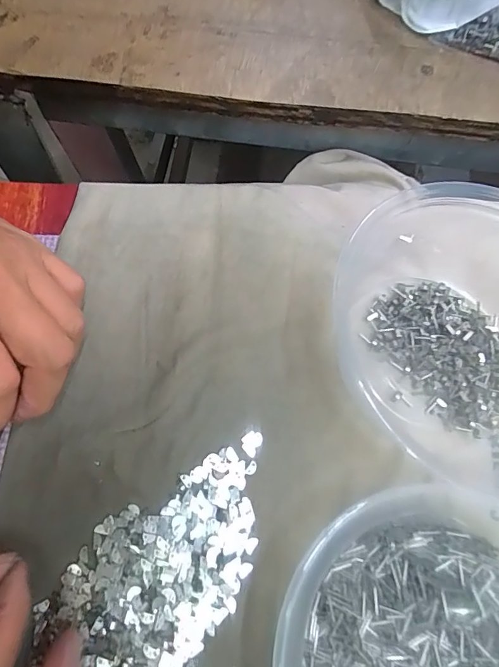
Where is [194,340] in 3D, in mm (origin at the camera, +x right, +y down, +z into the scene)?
(-29, 2, 222)

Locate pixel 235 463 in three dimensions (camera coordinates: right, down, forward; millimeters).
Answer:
(-8, 59, 210)

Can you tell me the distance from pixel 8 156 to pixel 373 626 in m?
0.356

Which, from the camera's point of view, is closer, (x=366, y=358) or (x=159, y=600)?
(x=159, y=600)

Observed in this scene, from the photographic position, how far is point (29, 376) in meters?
0.168

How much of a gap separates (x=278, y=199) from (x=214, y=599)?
20.5cm

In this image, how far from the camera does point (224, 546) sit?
0.650ft

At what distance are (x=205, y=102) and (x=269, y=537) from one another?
23.1 centimetres

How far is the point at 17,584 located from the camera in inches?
6.48

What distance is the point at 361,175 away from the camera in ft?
0.923

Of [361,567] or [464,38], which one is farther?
[464,38]

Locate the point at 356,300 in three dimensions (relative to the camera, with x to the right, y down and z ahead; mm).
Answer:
(56, -20, 244)

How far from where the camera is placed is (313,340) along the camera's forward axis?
23.1 cm

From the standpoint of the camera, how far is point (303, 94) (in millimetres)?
246

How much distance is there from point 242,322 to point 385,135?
0.170m

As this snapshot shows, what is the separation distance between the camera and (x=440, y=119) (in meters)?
0.249

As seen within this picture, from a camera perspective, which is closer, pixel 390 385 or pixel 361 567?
pixel 361 567

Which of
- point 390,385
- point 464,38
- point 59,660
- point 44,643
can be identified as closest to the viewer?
point 59,660

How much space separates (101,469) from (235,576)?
7.4 cm

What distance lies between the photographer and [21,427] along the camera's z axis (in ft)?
0.668

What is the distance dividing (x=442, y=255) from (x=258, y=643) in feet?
0.705

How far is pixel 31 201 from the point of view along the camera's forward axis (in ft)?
0.818

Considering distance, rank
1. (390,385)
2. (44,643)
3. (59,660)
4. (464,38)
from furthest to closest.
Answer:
(464,38)
(390,385)
(44,643)
(59,660)
